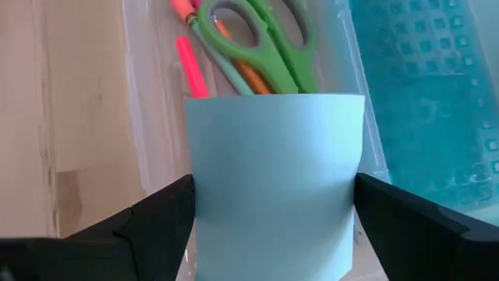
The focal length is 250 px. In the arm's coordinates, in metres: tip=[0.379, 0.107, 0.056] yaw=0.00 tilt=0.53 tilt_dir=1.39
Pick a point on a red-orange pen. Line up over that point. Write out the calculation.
Red-orange pen: pixel (191, 66)
Going straight down, the gripper lands at: (279, 184)
Offset right in the image: about -0.048 m
Offset up in the image: about 0.077 m
Image right, in the arm's axes = (cos(yaw), sin(yaw)) = (cos(0.00), sin(0.00)) = (1.000, 0.000)
Image up, in the arm's axes = (-sin(yaw), cos(yaw)) = (0.000, 1.000)
Move = offset right * image right + offset up * image up = -0.048 * (1.000, 0.000) + 0.077 * (0.000, 1.000) = (-0.048, 0.077) m
Goal = tip + move = (0.379, 0.107) + (-0.048, 0.077) = (0.331, 0.184) m
Distance to move = sqrt((-0.048)^2 + 0.077^2) = 0.091 m
Lined up already (within 0.02 m)? 0.091 >= 0.02, so no
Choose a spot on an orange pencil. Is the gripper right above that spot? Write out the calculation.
Orange pencil: pixel (251, 76)
Going straight down, the gripper lands at: (279, 184)
Offset right in the image: about -0.008 m
Offset up in the image: about 0.070 m
Image right, in the arm's axes = (cos(yaw), sin(yaw)) = (cos(0.00), sin(0.00)) = (1.000, 0.000)
Image up, in the arm's axes = (-sin(yaw), cos(yaw)) = (0.000, 1.000)
Move = offset right * image right + offset up * image up = -0.008 * (1.000, 0.000) + 0.070 * (0.000, 1.000) = (-0.008, 0.070) m
Goal = tip + move = (0.379, 0.107) + (-0.008, 0.070) = (0.371, 0.177) m
Distance to move = sqrt((-0.008)^2 + 0.070^2) = 0.070 m
Lined up (within 0.02 m)? 0.070 >= 0.02, so no
